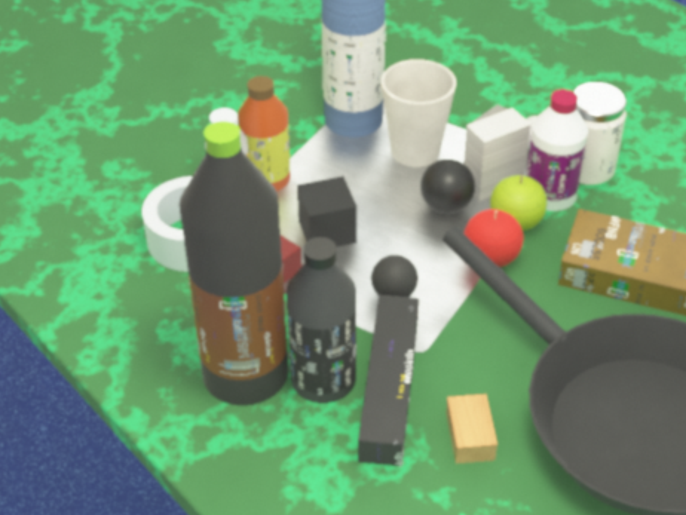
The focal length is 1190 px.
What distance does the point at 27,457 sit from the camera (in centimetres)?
224.5

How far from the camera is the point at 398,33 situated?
166.6 cm

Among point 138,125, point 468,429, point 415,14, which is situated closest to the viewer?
point 468,429

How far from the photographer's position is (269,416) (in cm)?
118.1

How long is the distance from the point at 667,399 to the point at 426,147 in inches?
16.98

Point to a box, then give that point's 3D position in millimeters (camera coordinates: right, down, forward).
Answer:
(642, 264), at (322, 8, 1275)

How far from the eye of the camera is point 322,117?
60.14 inches

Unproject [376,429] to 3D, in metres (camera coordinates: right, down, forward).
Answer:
(0.031, 0.162, 1.123)

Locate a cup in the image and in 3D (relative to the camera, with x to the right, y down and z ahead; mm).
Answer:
(417, 120), at (88, -160, 1394)

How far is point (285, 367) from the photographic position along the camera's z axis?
47.21 inches

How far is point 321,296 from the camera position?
3.604 ft

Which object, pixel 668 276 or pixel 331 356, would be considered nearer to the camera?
pixel 331 356

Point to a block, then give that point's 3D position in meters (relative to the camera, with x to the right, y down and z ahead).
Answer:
(328,211), at (-0.016, -0.051, 1.315)

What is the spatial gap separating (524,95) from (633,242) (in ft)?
1.099

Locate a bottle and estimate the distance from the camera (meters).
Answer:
(266, 131), 1.358 meters

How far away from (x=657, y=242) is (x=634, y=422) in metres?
0.230

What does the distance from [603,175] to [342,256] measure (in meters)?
0.334

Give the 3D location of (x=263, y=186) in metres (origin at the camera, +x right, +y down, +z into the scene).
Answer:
(-0.069, -0.062, 1.042)

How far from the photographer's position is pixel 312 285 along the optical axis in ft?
3.599

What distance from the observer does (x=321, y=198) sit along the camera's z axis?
1331 millimetres

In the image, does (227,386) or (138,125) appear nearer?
(227,386)
